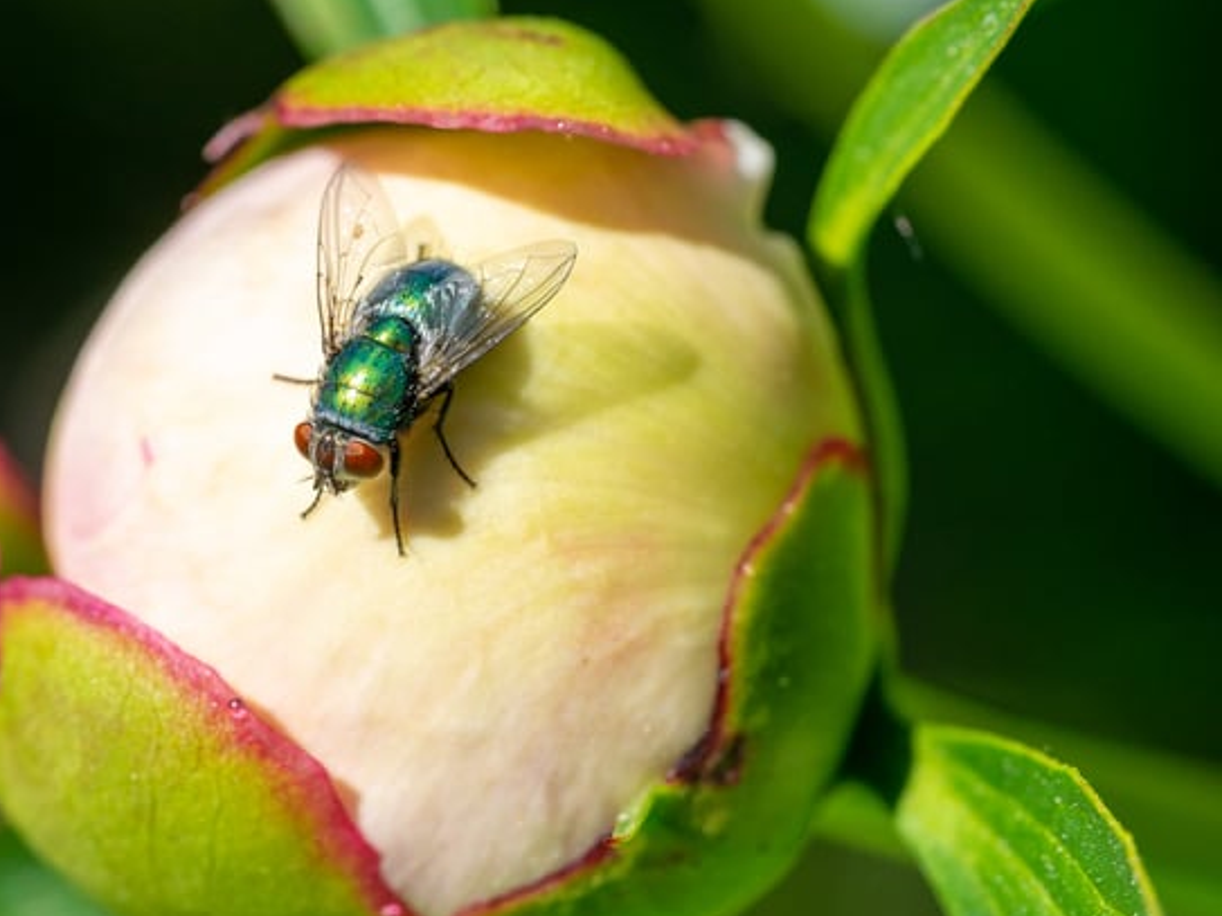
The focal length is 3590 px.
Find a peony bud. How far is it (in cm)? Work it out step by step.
Pixel: (514, 597)
Endpoints: (95, 894), (784, 239)
Span in the image = sqrt((784 - 95)**2 + (894 - 239)**2) = 951 px
Actual span ~ 3.3 cm
Distance = focal length * actual span / span in the image = 3590 * 3.3 / 951 = 12.5 cm
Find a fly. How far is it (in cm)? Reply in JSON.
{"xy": [401, 336], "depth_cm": 12.5}
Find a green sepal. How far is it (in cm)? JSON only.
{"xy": [149, 768], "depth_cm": 12.0}
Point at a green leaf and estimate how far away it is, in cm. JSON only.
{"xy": [899, 149], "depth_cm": 12.6}
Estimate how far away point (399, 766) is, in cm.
12.2
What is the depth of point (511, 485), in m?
0.122
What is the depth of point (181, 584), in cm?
12.2
